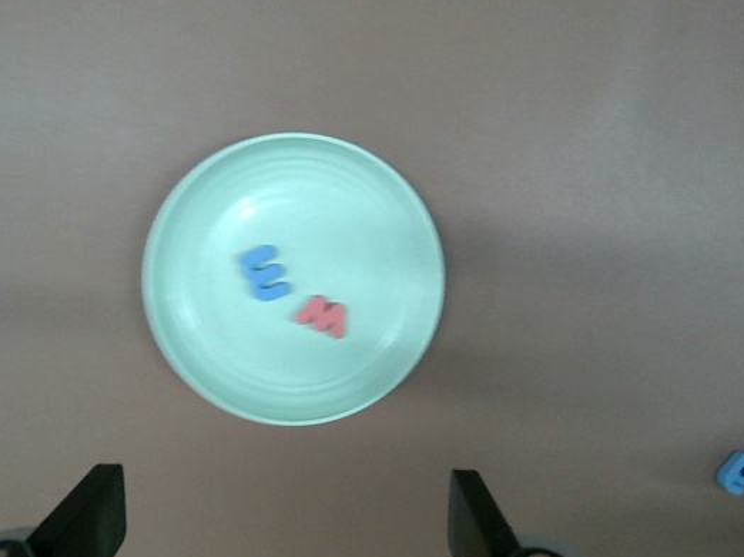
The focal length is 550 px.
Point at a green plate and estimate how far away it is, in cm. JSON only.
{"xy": [348, 232], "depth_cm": 39.0}
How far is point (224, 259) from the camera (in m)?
0.390
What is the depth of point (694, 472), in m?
0.448
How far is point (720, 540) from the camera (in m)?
0.462
